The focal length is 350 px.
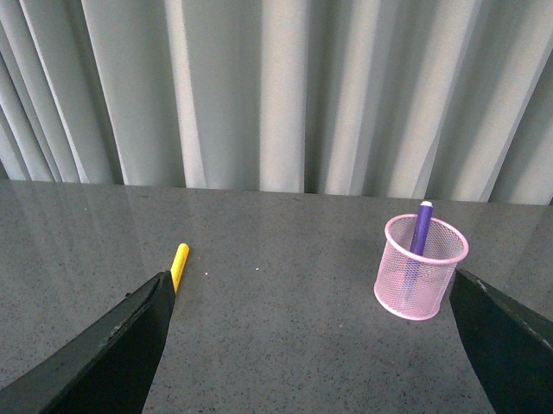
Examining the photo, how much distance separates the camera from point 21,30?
1.678 ft

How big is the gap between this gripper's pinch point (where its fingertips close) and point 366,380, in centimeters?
28.8

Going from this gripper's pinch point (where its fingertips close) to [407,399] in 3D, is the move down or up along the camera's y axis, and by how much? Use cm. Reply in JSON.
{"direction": "down", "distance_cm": 15.5}

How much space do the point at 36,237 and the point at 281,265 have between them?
38.0 cm

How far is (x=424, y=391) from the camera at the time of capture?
0.329m

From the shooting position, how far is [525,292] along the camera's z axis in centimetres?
45.6

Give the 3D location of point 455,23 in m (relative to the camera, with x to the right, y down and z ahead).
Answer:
(0.258, -0.272, 0.492)

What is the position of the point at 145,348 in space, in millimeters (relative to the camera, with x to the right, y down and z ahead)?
(-32, 33, 83)

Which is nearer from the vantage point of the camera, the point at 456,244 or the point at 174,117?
the point at 456,244

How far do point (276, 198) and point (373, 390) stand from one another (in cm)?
39.1

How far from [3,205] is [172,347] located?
1.547 feet

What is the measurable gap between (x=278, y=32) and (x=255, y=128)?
17.6cm

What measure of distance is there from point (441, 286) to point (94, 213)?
54.2 centimetres

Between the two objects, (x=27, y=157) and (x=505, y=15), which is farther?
(x=27, y=157)

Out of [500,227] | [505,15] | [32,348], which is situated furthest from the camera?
[500,227]

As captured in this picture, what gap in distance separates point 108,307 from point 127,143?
1.061 feet

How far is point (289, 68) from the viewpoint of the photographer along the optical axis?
53.9cm

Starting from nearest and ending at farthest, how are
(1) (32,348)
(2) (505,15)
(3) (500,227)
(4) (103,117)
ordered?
(1) (32,348) → (2) (505,15) → (3) (500,227) → (4) (103,117)

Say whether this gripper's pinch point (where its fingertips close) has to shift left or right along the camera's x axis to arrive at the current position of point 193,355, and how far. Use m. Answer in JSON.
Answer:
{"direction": "left", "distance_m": 0.095}

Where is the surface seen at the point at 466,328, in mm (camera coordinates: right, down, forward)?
(51, 31, 92)

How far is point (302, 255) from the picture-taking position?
0.506 metres

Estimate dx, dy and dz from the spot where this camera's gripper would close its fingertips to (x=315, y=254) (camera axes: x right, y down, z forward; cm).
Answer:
(4.9, 4.1, 40.7)

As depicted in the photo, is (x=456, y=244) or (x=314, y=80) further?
(x=314, y=80)

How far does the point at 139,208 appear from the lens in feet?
1.984

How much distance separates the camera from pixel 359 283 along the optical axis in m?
0.458

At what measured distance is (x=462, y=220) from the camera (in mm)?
613

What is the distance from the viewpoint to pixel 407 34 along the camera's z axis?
1.817ft
